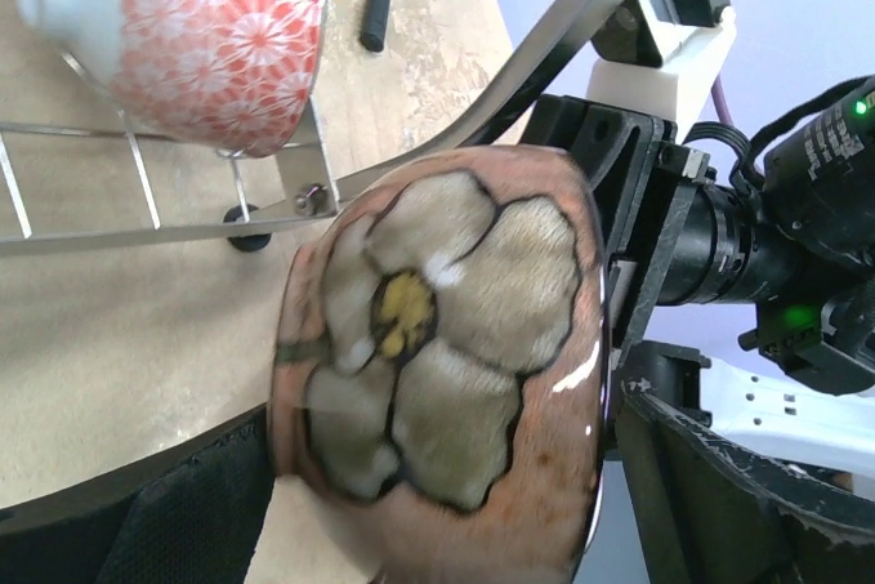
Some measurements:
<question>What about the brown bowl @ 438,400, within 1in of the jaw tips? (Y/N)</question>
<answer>N.</answer>
